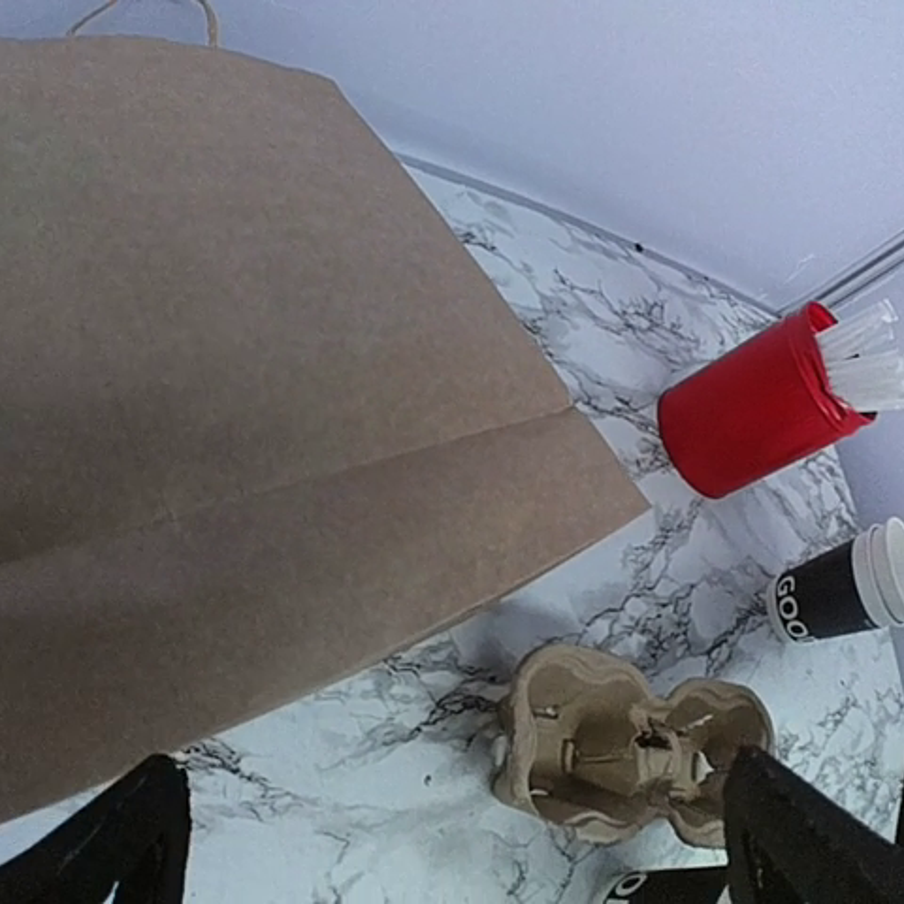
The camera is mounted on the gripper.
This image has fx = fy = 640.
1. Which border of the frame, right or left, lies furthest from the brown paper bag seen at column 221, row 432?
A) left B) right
B) right
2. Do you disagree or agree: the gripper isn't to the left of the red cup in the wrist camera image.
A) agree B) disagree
B) disagree
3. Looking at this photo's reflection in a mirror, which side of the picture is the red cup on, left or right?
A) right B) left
B) left
